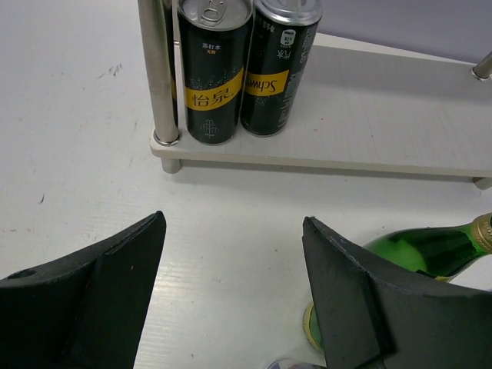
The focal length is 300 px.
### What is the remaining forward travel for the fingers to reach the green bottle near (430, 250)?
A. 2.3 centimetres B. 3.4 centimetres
B. 3.4 centimetres

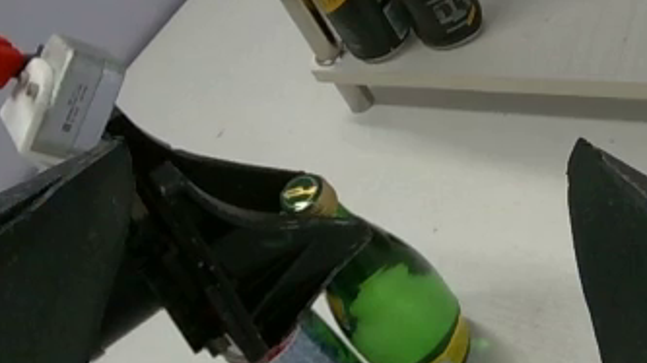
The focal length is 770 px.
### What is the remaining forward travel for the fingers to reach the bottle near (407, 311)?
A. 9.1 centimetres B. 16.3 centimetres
A. 9.1 centimetres

